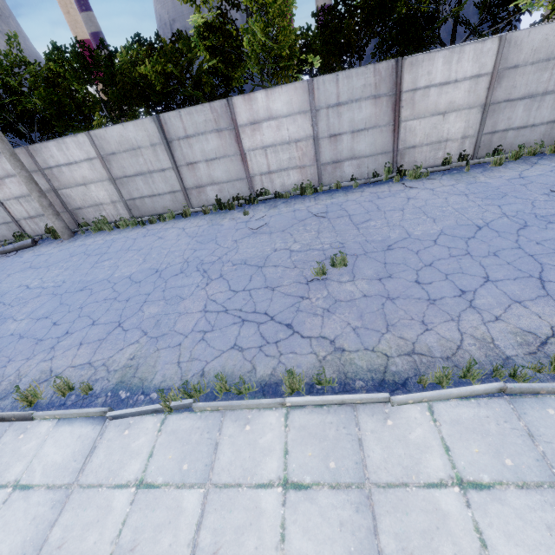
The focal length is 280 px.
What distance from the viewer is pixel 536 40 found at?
8.43 m

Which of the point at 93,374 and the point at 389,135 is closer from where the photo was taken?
the point at 93,374

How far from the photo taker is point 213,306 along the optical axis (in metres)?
6.55

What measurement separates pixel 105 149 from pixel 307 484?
13.1 meters

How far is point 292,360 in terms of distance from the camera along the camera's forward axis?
4891mm

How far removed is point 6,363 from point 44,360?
1.03m

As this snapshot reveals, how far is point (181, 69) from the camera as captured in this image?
1145cm

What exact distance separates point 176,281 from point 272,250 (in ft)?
9.41

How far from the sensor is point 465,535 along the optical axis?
9.15 ft

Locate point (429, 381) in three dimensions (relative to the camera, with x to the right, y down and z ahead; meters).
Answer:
(2.24, 1.54, 4.09)

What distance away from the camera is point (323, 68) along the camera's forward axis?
43.9 ft

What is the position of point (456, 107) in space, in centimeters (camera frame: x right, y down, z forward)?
(617, -587, 955)

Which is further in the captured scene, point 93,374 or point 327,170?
point 327,170

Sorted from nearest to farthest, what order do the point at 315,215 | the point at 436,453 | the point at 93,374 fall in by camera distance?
the point at 436,453 → the point at 93,374 → the point at 315,215

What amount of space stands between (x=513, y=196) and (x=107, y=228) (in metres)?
14.8

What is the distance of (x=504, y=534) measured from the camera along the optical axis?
274cm

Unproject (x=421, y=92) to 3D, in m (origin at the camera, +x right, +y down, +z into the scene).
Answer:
(4.85, -6.22, 9.33)

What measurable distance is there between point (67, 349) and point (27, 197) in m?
10.5

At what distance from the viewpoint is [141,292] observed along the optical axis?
7.67 metres

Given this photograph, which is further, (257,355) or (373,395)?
(257,355)

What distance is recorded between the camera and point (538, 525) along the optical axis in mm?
2748

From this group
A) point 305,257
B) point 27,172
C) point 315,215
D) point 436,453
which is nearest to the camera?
point 436,453

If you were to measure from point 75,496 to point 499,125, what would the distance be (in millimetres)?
14853
